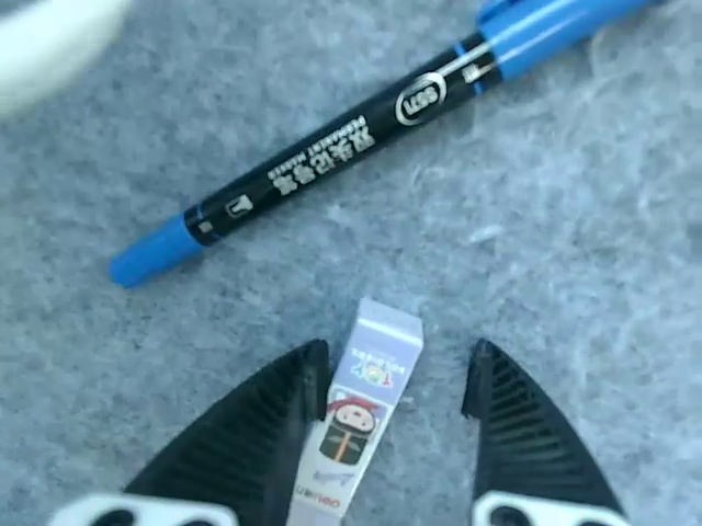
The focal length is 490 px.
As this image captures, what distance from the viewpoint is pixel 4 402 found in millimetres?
149

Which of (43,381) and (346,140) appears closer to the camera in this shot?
(346,140)

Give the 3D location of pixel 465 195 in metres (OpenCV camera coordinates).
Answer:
(0.023, -0.016, 0.114)

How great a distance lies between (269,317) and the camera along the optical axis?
129 mm

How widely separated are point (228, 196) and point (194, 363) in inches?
1.98

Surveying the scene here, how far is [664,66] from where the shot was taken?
0.331 ft

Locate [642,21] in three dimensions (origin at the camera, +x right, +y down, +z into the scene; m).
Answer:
(0.056, -0.049, 0.100)

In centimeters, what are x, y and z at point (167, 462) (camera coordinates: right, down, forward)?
(-3.3, 3.4, 8.4)

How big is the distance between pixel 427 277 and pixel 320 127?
4.4cm

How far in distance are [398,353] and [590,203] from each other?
0.178 ft

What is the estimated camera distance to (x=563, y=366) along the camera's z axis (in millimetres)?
120

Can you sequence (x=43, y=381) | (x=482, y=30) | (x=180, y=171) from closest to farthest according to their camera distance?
1. (x=482, y=30)
2. (x=180, y=171)
3. (x=43, y=381)

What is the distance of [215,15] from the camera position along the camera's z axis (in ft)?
0.369

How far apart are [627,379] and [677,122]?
59 mm

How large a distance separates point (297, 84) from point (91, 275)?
76mm

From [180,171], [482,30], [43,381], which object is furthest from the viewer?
[43,381]

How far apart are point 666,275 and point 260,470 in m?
0.095

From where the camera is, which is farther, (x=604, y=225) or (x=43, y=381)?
(x=43, y=381)

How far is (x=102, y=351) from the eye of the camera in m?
0.139

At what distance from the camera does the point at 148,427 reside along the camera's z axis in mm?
143

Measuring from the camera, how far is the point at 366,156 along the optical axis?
110 millimetres

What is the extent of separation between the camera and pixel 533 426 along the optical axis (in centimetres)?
9.4
